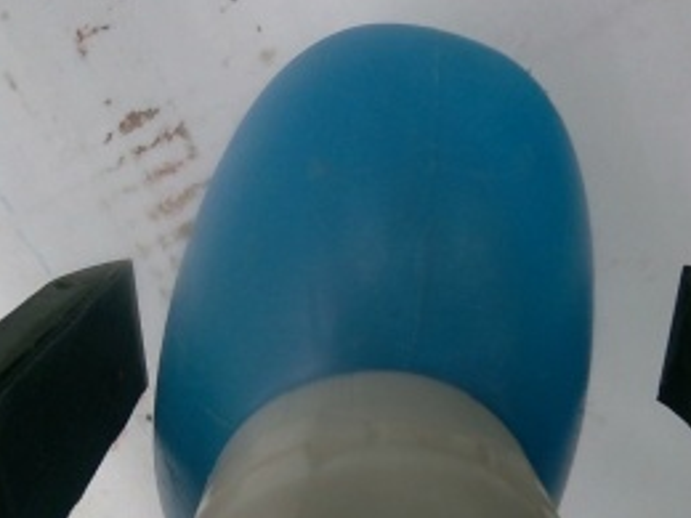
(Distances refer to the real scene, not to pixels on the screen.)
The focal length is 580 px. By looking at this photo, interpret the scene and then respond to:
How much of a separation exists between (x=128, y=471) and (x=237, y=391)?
0.206 m

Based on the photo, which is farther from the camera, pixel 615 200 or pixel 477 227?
pixel 615 200

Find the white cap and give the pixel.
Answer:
(378, 487)

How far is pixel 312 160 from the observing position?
77 mm

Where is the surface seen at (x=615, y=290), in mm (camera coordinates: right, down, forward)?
(111, 13, 237)

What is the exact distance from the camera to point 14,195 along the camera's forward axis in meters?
0.218

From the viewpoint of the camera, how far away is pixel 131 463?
247 millimetres

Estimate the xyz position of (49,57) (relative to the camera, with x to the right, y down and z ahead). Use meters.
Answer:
(-0.108, -0.074, 0.206)

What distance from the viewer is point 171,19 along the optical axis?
0.205m

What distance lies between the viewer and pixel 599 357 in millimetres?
244

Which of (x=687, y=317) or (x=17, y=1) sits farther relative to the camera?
(x=17, y=1)

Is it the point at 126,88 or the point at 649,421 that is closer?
the point at 126,88

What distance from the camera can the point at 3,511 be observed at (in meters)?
0.064

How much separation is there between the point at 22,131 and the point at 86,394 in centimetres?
17.0

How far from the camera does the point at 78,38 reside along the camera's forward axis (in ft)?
0.673

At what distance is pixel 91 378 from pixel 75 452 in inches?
0.40

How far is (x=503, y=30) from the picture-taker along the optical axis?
0.212 m
